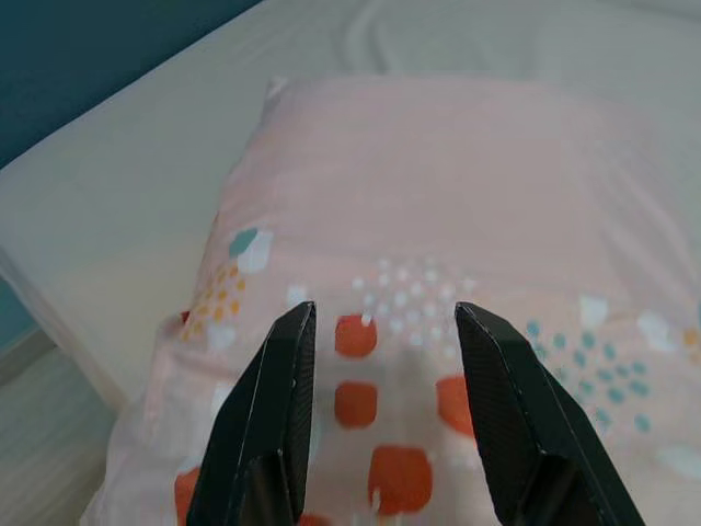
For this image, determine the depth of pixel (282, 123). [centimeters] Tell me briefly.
Pixel (282, 123) is at a depth of 33.7 centimeters.
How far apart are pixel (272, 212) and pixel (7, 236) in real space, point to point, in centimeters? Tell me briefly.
The direct distance between pixel (272, 212) and pixel (7, 236) works out to 40.0 centimeters.
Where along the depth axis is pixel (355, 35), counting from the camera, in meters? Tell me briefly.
The distance between the lens and pixel (355, 35) is 0.699 meters.
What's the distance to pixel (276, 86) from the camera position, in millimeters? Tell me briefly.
Along the camera's viewing axis, pixel (276, 86) is 425 millimeters out.
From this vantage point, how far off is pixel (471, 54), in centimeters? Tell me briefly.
Along the camera's viewing axis, pixel (471, 54) is 61.8 centimeters out.
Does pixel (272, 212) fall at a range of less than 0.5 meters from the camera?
yes
